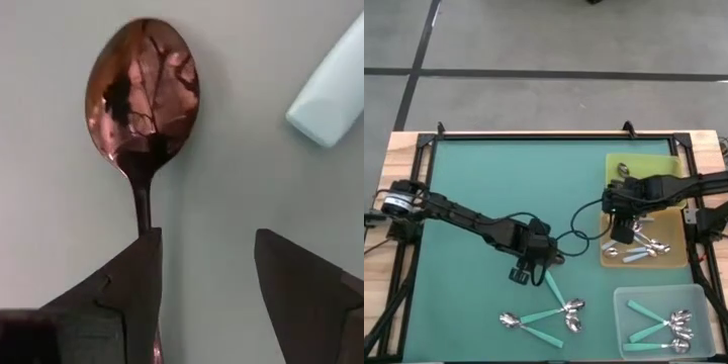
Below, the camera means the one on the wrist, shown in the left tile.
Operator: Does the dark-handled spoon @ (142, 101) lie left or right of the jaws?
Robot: left
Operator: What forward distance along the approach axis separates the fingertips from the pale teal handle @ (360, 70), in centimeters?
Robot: approximately 1.5 centimeters
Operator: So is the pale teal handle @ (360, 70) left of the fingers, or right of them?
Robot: right
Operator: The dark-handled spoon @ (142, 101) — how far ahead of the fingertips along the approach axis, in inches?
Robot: approximately 0.6 inches
